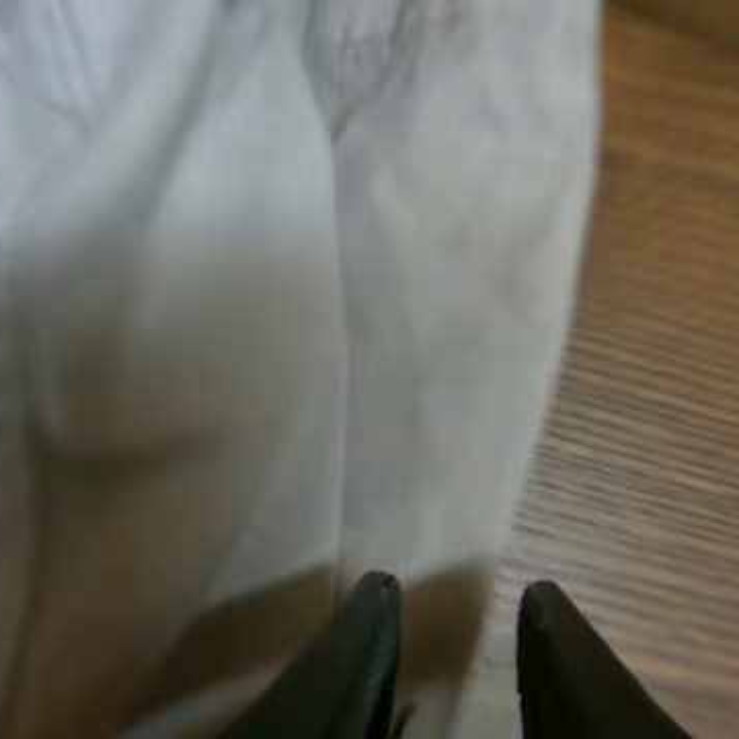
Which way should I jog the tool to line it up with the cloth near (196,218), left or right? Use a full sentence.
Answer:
Relative to my fingers, the cloth near (196,218) is on my left.
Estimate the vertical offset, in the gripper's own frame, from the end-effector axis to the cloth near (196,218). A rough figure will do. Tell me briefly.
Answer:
The gripper should go 4 cm up.
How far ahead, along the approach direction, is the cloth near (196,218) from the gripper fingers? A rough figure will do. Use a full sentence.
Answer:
The cloth near (196,218) lies ahead of the gripper tips, along the gripper axis, by 7 cm.
